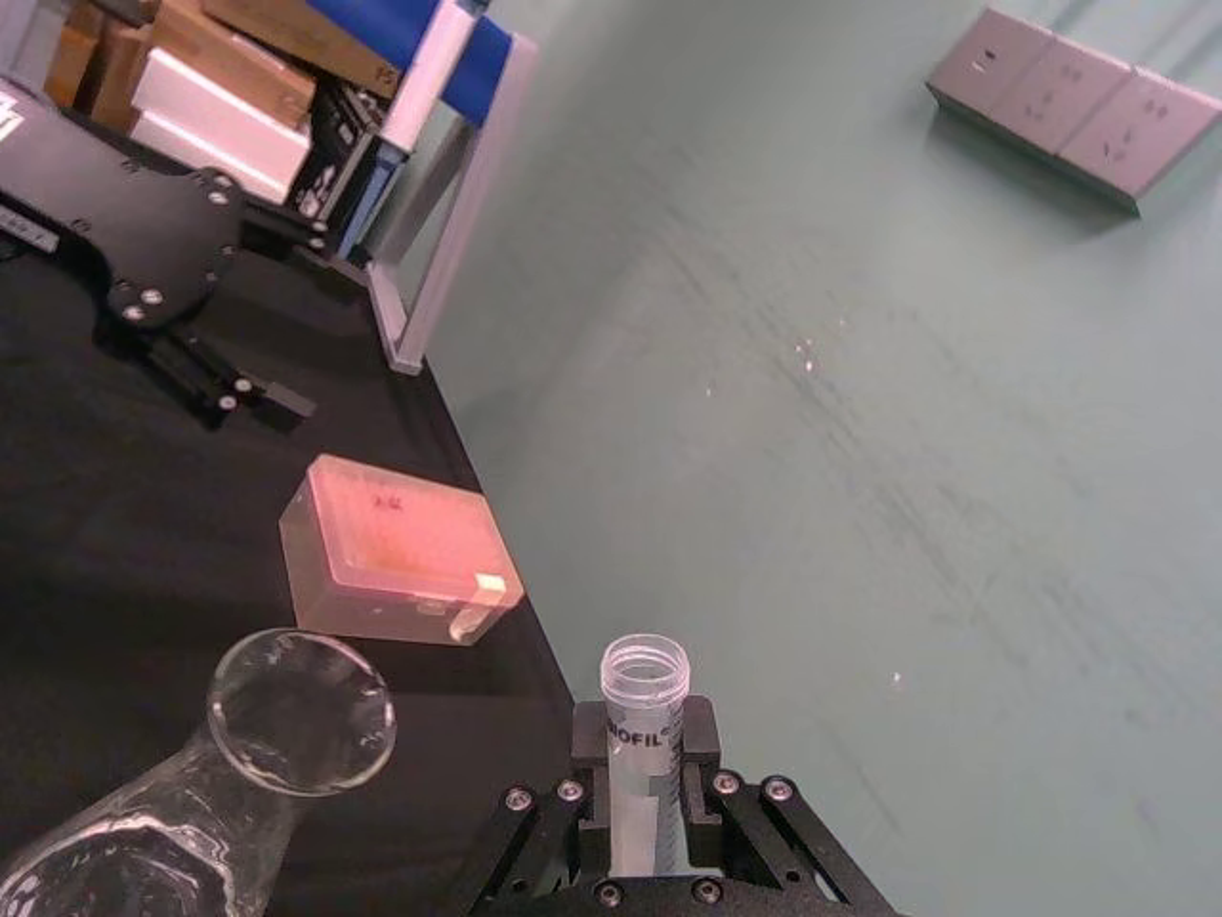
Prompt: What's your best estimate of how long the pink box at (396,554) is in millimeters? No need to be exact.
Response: approximately 138 millimetres

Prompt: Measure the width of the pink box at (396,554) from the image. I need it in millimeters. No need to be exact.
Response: approximately 93 millimetres

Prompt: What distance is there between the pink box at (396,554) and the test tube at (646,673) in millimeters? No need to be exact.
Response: approximately 265 millimetres

